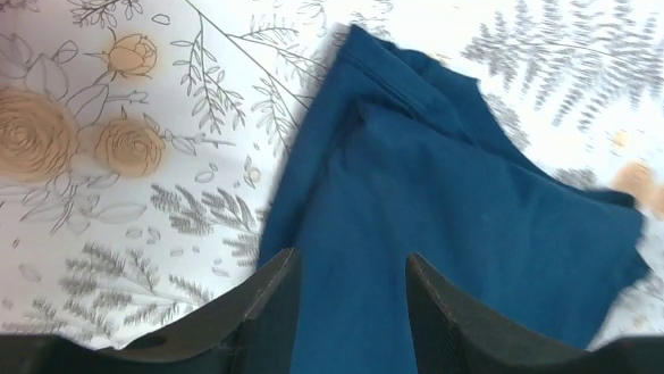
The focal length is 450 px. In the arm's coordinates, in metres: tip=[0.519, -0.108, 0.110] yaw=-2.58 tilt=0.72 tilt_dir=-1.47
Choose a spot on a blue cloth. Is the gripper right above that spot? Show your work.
Blue cloth: at (404, 166)
Going straight down, the gripper lands at: (292, 205)
Offset right in the picture ≈ 0.053 m
Offset up in the picture ≈ 0.020 m
Picture right, in the arm's axes = (cos(yaw), sin(yaw)) = (cos(-2.58), sin(-2.58)) = (-0.846, -0.533)
Picture up, in the arm's axes = (-sin(yaw), cos(yaw)) = (0.533, -0.846)
Move = offset right · picture right + offset up · picture up = 0.053 · (-0.846, -0.533) + 0.020 · (0.533, -0.846) = (-0.034, -0.045) m
New position = tip + move = (0.519, -0.108) + (-0.034, -0.045) = (0.485, -0.153) m
Distance to move = √((-0.034)² + (-0.045)²) = 0.056 m
Lined up (within 0.02 m)? 0.056 ≥ 0.02, so no
